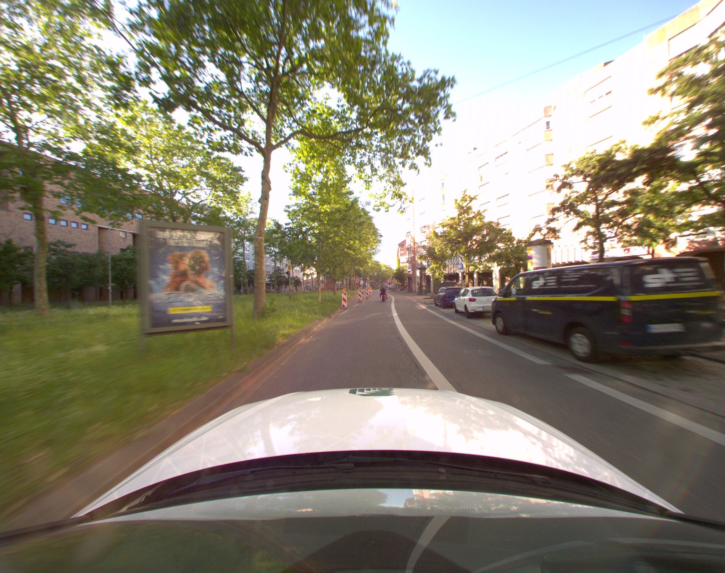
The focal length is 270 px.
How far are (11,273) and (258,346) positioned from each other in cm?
2909

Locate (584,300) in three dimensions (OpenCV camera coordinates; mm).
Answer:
(4189, 286, 5241)

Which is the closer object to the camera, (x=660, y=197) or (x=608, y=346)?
(x=608, y=346)

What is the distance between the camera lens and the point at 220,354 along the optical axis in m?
4.95

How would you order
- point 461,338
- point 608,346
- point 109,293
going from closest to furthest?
point 608,346, point 461,338, point 109,293

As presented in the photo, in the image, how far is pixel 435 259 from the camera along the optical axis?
1262 inches

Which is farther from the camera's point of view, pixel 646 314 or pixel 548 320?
pixel 548 320

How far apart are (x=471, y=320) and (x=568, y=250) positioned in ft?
77.1

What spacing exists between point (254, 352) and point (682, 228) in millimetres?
23617

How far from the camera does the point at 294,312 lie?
11277 millimetres

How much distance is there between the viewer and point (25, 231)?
3559cm

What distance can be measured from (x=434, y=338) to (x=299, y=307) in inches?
268

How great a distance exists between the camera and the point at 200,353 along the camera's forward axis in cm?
479

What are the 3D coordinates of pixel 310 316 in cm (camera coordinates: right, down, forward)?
(-238, 130, 1138)

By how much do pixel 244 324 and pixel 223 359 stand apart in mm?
2378

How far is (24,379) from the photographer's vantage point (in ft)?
11.7

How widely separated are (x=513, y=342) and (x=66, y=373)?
9.09 m

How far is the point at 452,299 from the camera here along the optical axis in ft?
58.5

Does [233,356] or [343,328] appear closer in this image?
[233,356]

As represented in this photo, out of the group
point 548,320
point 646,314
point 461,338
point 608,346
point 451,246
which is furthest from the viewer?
point 451,246

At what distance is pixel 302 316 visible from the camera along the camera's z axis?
35.3 ft

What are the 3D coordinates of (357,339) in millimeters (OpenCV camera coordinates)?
(-297, 1554, 7788)

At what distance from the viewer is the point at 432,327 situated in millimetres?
10005
